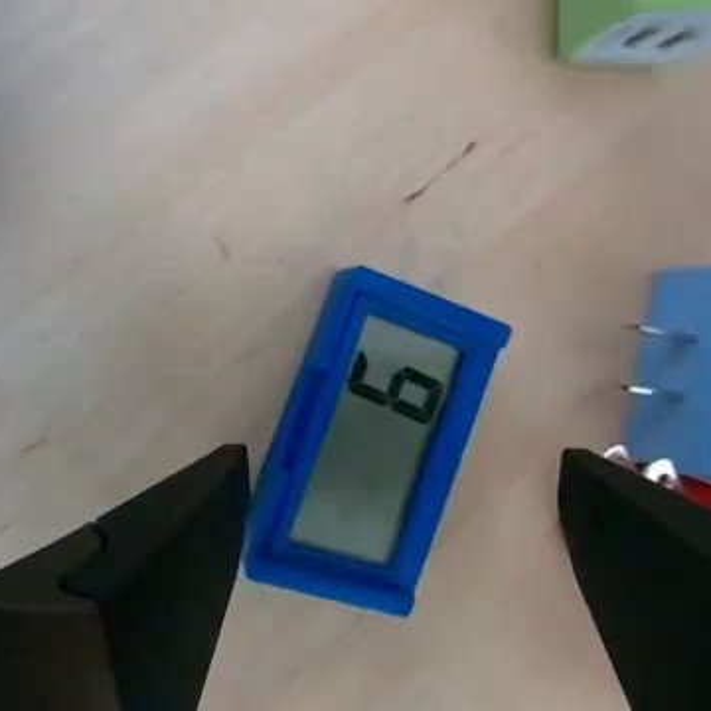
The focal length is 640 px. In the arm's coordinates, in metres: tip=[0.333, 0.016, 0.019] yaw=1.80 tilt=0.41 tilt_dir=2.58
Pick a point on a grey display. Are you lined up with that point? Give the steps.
Grey display: at (376, 435)
Spot straight below the gripper: (363, 452)
Gap right in the image ≈ 0.003 m
Gap up in the image ≈ 0.002 m
Image right, in the arm's axes = (cos(yaw), sin(yaw)) = (cos(1.80), sin(1.80)) = (-0.227, 0.974)
Image up, in the arm's axes = (-sin(yaw), cos(yaw)) = (-0.974, -0.227)
Move = gap right · image right + gap up · image up = 0.003 · (-0.227, 0.974) + 0.002 · (-0.974, -0.227) = (-0.003, 0.002) m
Target = tip + move = (0.333, 0.016) + (-0.003, 0.002) = (0.330, 0.018) m
Length of the move = √((-0.003)² + 0.002²) = 0.004 m
Lined up (within 0.02 m)? 0.004 < 0.02, so yes
